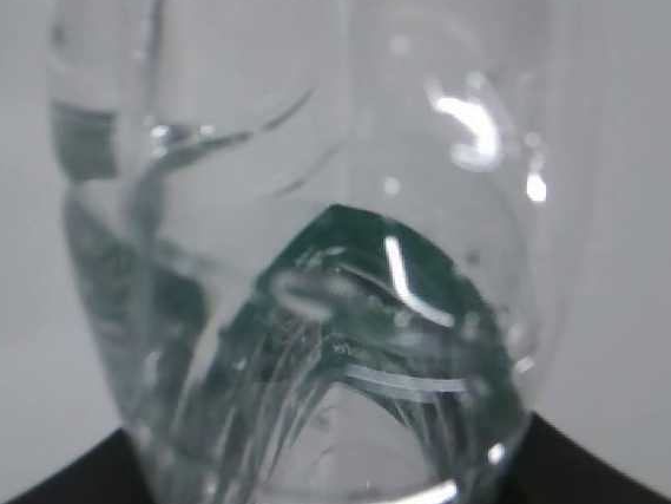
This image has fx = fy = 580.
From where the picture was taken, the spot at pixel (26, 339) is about 28.1 centimeters away.
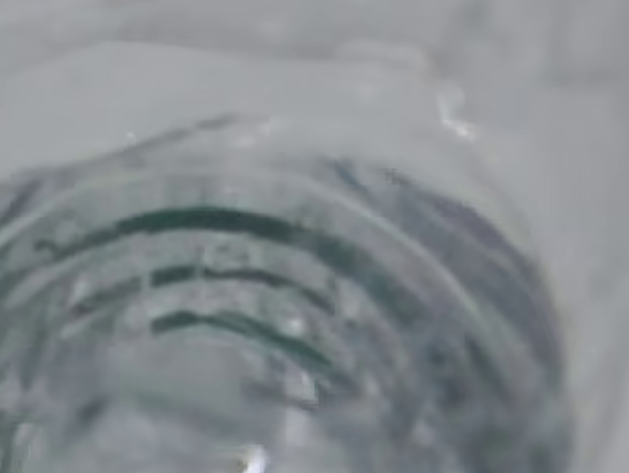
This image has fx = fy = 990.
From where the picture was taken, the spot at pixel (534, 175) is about 39.4 centimeters away.
